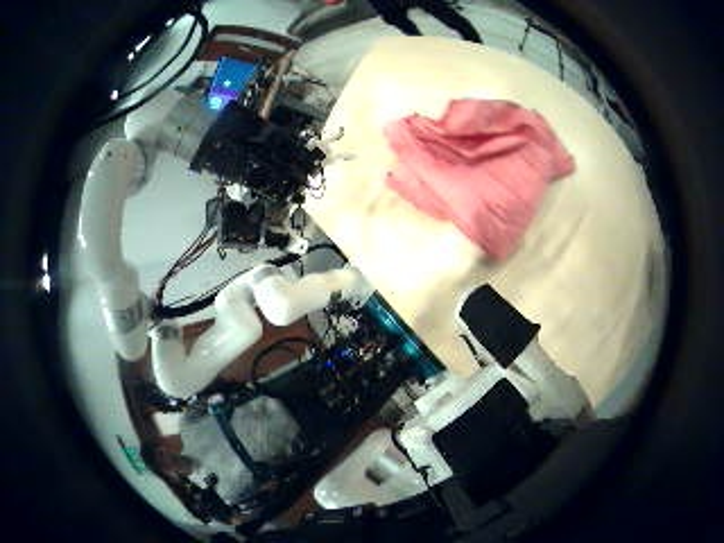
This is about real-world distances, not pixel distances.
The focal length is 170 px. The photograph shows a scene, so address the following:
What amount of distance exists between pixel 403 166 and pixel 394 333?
1.502 feet

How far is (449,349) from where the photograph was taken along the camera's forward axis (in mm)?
348

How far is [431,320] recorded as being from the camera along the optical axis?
37.2 cm

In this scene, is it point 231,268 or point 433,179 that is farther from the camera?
point 231,268

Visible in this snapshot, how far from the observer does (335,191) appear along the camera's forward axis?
1.683ft

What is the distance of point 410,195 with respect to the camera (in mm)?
310

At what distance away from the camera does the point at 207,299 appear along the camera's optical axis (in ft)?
1.112

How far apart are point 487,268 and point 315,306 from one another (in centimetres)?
38.2

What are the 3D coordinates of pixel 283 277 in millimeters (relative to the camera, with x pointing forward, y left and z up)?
(371, 164, -24)

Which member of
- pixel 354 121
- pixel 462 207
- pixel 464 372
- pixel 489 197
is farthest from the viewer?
pixel 354 121

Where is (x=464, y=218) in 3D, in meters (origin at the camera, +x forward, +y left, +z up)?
(0.244, -0.178, 0.080)

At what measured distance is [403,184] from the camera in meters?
0.306

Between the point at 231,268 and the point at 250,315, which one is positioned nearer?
the point at 250,315

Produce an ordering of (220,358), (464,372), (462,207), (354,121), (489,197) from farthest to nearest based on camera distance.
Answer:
(354,121), (464,372), (220,358), (462,207), (489,197)

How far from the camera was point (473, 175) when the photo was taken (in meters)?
0.217

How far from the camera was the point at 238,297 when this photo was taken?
32.7 centimetres

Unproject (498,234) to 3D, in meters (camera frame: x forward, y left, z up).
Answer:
(0.214, -0.224, 0.051)

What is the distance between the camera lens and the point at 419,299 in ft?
1.267

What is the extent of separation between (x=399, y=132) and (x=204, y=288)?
1821 millimetres

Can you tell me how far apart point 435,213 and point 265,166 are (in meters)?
0.291

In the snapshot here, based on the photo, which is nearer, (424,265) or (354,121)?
(424,265)

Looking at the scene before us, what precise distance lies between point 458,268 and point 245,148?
0.401 meters

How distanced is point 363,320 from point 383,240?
0.308 meters
